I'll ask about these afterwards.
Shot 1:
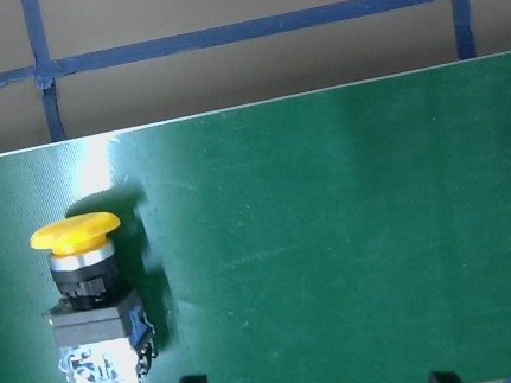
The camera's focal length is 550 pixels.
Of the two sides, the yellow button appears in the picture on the left.
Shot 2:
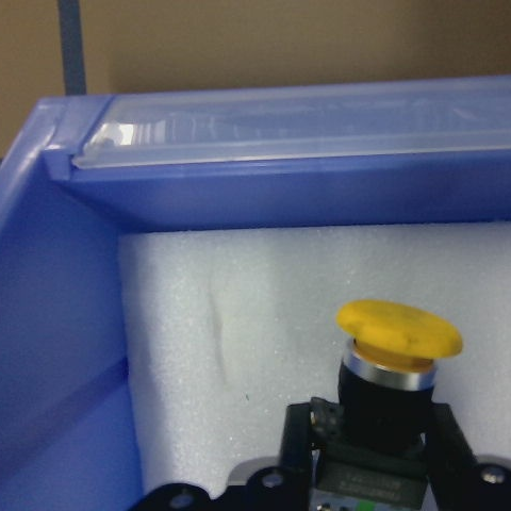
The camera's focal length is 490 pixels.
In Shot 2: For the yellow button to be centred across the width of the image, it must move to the left.
